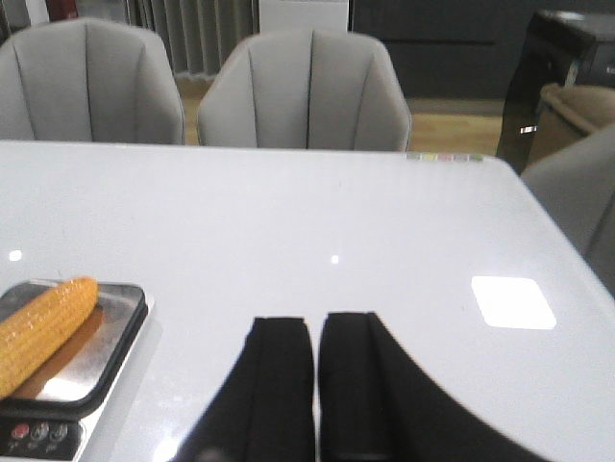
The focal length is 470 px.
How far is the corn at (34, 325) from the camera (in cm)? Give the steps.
Physical size ≈ 4.5 cm
Edge pixels: (19, 309), (57, 349)
Size in pixels = √((57 - 19)² + (349 - 309)²) = 55 px
Distance from the camera = focal length × physical size / size in pixels = 470 × 4.5 / 55 = 38.5 cm
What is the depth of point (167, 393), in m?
0.416
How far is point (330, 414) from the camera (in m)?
0.080
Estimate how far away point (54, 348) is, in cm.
39.4
